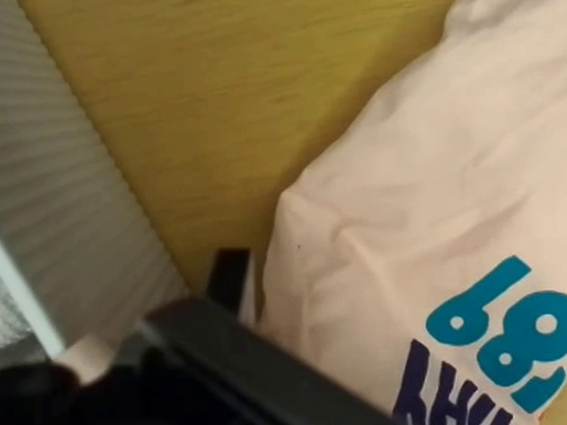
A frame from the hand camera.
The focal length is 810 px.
Distance between the shirt at (546, 60) and pixel (157, 111) please
Answer in mm. Leave out the unit.
Answer:
169
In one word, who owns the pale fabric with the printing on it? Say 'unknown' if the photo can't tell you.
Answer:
Unknown
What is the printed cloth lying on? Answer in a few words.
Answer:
A yellowish-brown wood-look surface.
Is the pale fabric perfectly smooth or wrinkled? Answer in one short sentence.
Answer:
The pale fabric is wrinkled.
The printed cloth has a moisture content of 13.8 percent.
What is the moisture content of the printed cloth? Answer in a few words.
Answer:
13.8 percent
Pixel (537, 269) and pixel (292, 20): distance? Answer in mm. Leave out the unit.
Answer:
149
